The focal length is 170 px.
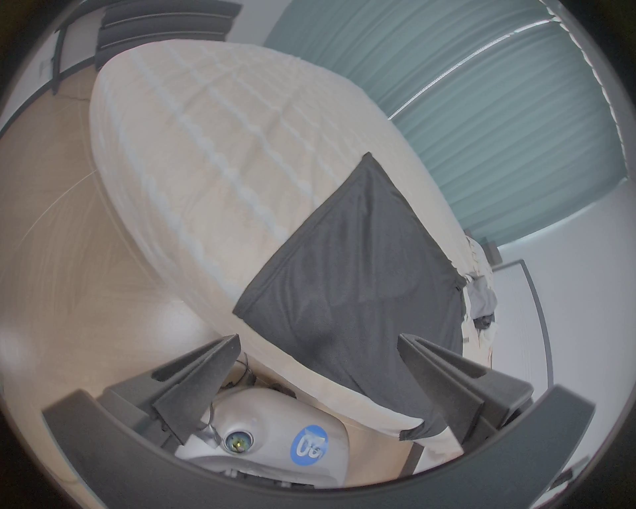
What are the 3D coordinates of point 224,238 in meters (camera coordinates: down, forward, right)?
(-0.015, 0.146, -0.085)

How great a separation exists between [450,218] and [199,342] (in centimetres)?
143.3

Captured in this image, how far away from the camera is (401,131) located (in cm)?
120.7

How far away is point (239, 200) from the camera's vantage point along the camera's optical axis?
0.162 meters

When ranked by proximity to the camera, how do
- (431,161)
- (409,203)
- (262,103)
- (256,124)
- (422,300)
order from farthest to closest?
(431,161) > (409,203) > (422,300) > (262,103) > (256,124)

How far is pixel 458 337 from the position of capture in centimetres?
38.9

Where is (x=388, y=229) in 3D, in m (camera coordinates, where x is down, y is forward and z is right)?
(-0.047, 0.306, 0.132)

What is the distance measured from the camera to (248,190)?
0.171 m

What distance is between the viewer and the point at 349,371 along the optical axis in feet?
0.558

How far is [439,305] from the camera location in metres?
0.356

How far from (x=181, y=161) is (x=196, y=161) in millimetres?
16

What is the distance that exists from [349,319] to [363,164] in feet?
1.052

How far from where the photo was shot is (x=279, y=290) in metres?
0.158

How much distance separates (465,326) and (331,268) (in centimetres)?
66.5

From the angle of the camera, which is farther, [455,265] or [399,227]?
[455,265]

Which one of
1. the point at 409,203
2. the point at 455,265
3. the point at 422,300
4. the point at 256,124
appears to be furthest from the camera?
the point at 455,265

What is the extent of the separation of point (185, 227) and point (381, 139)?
0.700 m

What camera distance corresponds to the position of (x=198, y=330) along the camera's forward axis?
432mm

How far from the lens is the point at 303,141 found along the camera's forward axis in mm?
255

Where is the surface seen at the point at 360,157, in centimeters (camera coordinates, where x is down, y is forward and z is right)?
(-22.7, 36.5, 10.1)

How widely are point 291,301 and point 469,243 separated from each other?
1.691 m

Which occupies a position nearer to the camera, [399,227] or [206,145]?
[206,145]

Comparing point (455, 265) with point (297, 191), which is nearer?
point (297, 191)
